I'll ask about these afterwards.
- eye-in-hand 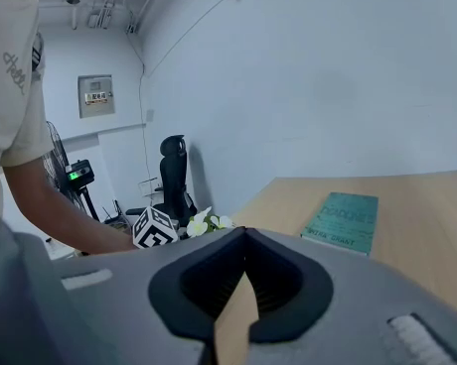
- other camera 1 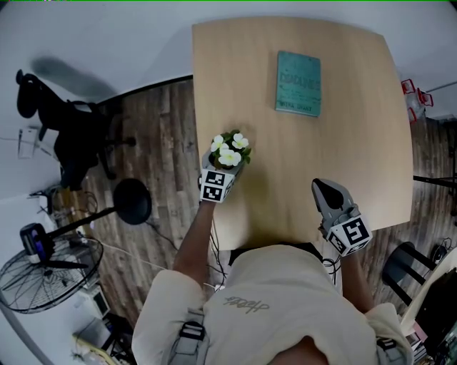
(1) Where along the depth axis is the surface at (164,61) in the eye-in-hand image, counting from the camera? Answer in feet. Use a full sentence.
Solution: The surface at (164,61) in the eye-in-hand image has a depth from the camera of 4.2 ft.
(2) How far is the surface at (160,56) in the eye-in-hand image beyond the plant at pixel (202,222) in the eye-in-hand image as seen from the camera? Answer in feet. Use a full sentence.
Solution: The range offset of the surface at (160,56) in the eye-in-hand image beyond the plant at pixel (202,222) in the eye-in-hand image is 3.1 ft.
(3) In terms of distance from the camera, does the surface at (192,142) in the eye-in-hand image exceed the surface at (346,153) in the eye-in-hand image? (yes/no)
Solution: Yes.
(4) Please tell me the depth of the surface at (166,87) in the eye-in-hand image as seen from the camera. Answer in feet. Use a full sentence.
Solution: Relative to the camera, the surface at (166,87) in the eye-in-hand image sits at a depth of 4.5 ft.
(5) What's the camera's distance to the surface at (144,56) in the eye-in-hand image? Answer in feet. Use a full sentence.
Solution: Measured from the camera, the surface at (144,56) in the eye-in-hand image is 5.0 ft away.
